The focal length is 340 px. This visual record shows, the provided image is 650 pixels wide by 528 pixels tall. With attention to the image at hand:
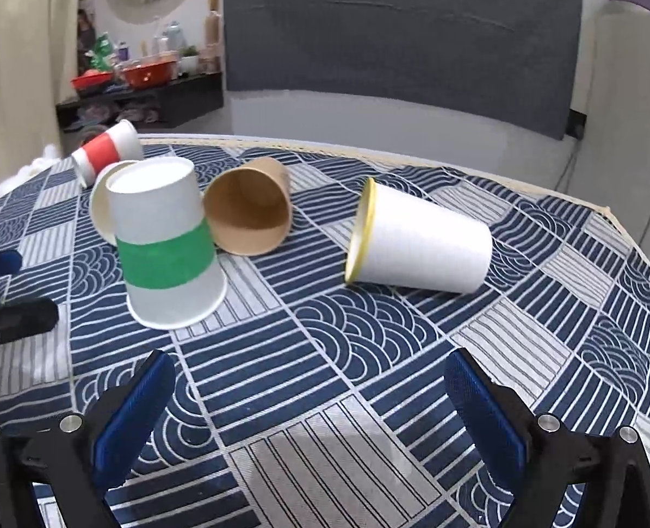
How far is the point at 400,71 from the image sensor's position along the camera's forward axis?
86.2 centimetres

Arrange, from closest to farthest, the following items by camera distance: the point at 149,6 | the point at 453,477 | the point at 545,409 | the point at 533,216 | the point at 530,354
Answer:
the point at 453,477 → the point at 545,409 → the point at 530,354 → the point at 533,216 → the point at 149,6

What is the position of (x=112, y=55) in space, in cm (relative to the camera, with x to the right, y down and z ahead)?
(-84.8, -84.7, 95.2)

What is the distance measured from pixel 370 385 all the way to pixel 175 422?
0.104 meters

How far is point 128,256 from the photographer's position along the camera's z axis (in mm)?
167

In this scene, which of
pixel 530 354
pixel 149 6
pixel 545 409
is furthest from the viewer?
pixel 149 6

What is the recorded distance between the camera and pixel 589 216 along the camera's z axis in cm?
34.1

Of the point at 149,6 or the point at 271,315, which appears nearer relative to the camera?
the point at 271,315

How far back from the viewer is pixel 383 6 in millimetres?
755

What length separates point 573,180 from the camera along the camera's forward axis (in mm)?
845

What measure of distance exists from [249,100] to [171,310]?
1060mm

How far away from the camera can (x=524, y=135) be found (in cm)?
86.0

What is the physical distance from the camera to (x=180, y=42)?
0.928 metres

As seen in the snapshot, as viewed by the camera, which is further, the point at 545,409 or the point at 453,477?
the point at 545,409

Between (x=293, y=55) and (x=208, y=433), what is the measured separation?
3.517 ft

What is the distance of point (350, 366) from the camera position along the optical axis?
181 millimetres

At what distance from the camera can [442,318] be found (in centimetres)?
21.4

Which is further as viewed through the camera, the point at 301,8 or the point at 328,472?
the point at 301,8

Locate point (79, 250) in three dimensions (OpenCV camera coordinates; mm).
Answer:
(-227, -12, 249)

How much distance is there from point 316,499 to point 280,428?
4.1cm

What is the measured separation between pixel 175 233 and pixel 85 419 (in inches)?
4.74

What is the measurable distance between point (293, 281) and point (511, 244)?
21.7cm

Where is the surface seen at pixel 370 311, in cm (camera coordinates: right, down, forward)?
(3.0, 3.1, 21.7)
